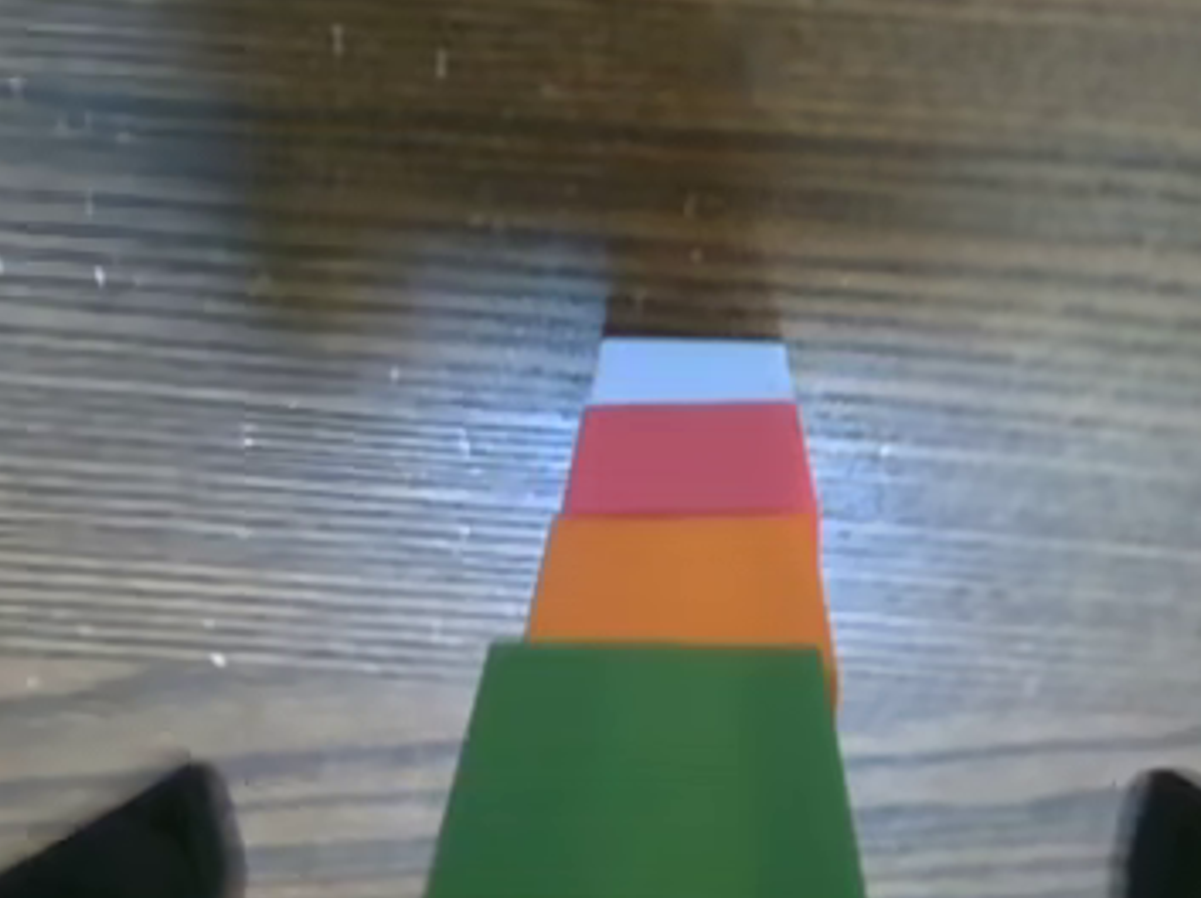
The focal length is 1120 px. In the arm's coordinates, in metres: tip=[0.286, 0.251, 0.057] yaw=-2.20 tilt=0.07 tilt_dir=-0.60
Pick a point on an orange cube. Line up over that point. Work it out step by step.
Orange cube: pixel (654, 579)
Spot straight below the gripper: (687, 480)
Offset right in the image ≈ -0.003 m
Offset up in the image ≈ 0.020 m, ignoring height (the point only appears below the landing spot because of the viewpoint)
Image right, in the arm's axes = (cos(yaw), sin(yaw)) = (cos(-2.20), sin(-2.20)) = (-0.589, -0.808)
Image up, in the arm's axes = (-sin(yaw), cos(yaw)) = (0.808, -0.589)
Move = offset right × image right + offset up × image up = -0.003 × (-0.589, -0.808) + 0.020 × (0.808, -0.589) = (0.018, -0.009) m
Goal = tip + move = (0.286, 0.251) + (0.018, -0.009) = (0.304, 0.242) m
Length of the move = √(0.018² + (-0.009)²) = 0.02012 m
Lined up already (within 0.02 m)? 0.02012 ≥ 0.02, so no
